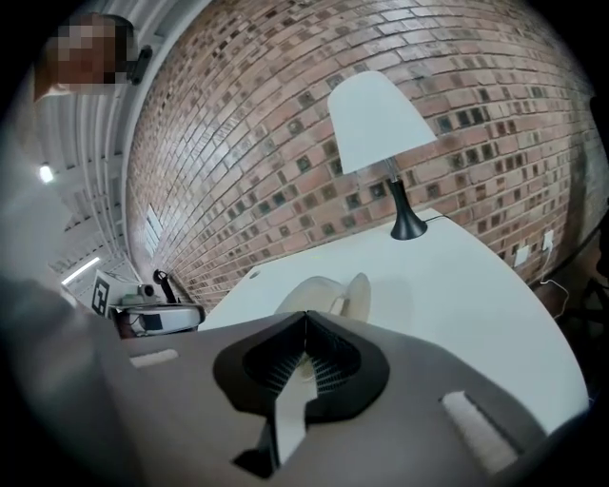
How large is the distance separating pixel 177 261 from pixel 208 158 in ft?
3.815

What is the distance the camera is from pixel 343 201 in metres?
0.452

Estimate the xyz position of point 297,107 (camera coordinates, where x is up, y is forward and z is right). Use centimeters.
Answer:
(42.3, 35.5, -2.8)

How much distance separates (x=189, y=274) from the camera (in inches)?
44.50

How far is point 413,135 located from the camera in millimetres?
170

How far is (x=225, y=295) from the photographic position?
1023 millimetres

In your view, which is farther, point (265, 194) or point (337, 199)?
point (265, 194)

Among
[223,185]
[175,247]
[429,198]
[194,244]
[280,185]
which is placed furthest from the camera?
[175,247]

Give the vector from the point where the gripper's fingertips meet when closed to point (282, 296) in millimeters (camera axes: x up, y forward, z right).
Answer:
(-93, 263, -58)

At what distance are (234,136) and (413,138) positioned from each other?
0.588 metres

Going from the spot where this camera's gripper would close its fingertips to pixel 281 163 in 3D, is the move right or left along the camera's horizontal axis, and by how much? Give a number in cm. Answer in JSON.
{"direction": "left", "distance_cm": 8.0}

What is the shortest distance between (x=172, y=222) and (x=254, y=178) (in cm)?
90.6

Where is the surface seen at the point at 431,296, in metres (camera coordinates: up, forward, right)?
(-0.081, 0.165, 0.185)

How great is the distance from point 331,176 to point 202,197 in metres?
0.669

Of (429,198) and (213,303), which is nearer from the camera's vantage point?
(429,198)

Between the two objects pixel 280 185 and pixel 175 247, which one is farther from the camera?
pixel 175 247

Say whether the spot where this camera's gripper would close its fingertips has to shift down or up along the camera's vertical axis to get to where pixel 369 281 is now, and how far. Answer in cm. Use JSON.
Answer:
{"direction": "down", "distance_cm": 2.5}

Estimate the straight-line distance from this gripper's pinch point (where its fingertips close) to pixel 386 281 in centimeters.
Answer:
20.9

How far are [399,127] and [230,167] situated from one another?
595mm

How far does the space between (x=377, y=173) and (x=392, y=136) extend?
212 millimetres

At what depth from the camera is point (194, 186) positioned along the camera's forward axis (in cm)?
63.3

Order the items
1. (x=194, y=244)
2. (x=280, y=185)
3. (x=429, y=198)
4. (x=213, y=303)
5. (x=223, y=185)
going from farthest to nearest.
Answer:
(x=213, y=303) > (x=194, y=244) > (x=223, y=185) > (x=280, y=185) > (x=429, y=198)

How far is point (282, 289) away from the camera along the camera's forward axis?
0.398 m

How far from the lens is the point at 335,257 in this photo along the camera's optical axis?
417mm

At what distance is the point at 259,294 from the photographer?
0.437 meters

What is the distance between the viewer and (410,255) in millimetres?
261

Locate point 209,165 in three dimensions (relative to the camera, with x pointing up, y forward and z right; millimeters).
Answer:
(356, 545, -446)
